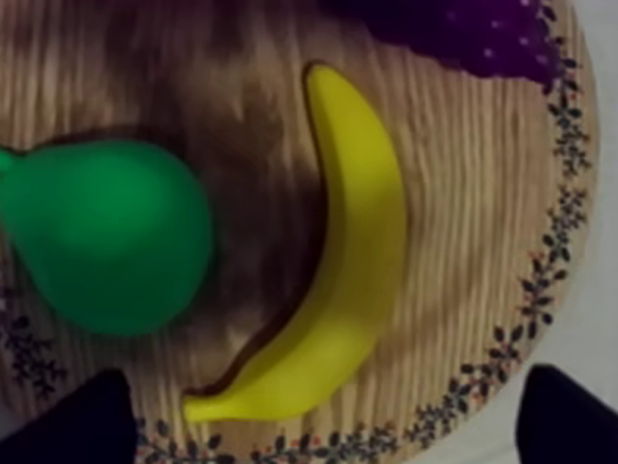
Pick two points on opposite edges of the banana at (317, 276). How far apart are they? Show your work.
Real size: about 12.3 cm
Edge pixels: (264, 420), (378, 115)
Size in pixels = sqrt((378 - 264)^2 + (420 - 115)^2) = 326 px
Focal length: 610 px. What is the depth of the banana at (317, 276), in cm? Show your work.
Distance from the camera = focal length * real size / size in pixels = 610 * 12.3 / 326 = 23.0 cm
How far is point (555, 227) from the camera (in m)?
0.275
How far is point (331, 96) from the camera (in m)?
0.216
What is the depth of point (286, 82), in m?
0.230
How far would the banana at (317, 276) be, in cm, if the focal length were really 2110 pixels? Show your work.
Distance from the camera = focal length * real size / size in pixels = 2110 * 12.3 / 326 = 79.6 cm
